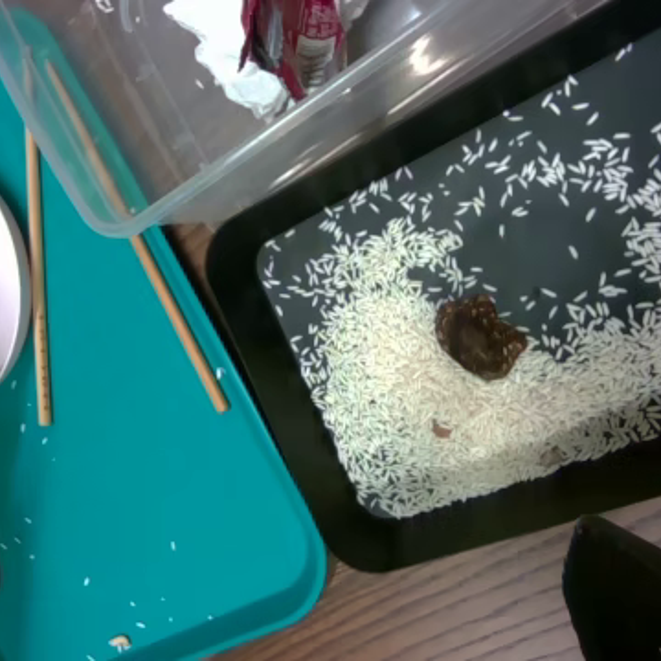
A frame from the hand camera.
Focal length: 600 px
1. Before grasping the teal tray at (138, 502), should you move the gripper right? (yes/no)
no
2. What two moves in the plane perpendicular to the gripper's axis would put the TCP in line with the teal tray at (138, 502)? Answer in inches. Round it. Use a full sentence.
The sideways and vertical offset from the gripper's axis to the teal tray at (138, 502) is 4in left and 7in down.
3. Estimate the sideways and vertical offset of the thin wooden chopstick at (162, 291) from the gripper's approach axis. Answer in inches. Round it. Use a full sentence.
Aligning the claw with the thin wooden chopstick at (162, 291) in the gripper's own frame takes 3in left and 2in down.
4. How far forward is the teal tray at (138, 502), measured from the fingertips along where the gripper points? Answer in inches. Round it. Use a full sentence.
To be level with the teal tray at (138, 502), the gripper must still advance 9in.
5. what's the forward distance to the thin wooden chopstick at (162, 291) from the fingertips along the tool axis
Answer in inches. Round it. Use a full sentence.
The thin wooden chopstick at (162, 291) lies ahead of the gripper tips, along the gripper axis, by 10in.
